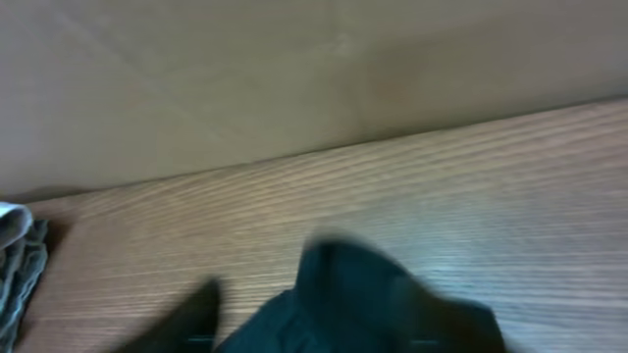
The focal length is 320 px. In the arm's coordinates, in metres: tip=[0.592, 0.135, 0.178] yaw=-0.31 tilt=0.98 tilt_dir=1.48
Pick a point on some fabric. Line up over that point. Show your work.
Fabric: at (23, 230)
Spot straight below the gripper: (382, 329)
Error right in the image ~ -0.404 m
Error up in the image ~ 0.109 m
Image right, in the arm's axes = (cos(yaw), sin(yaw)) = (cos(-0.31), sin(-0.31)) = (0.952, -0.305)
Image up, in the arm's axes = (-sin(yaw), cos(yaw)) = (0.305, 0.952)
Move = error right * image right + error up * image up = -0.404 * (0.952, -0.305) + 0.109 * (0.305, 0.952) = (-0.351, 0.227) m
Goal = tip + move = (0.592, 0.135) + (-0.351, 0.227) = (0.241, 0.362) m
Length of the move = sqrt((-0.351)**2 + 0.227**2) = 0.418 m
Lined up already (within 0.02 m)? 0.418 >= 0.02, so no
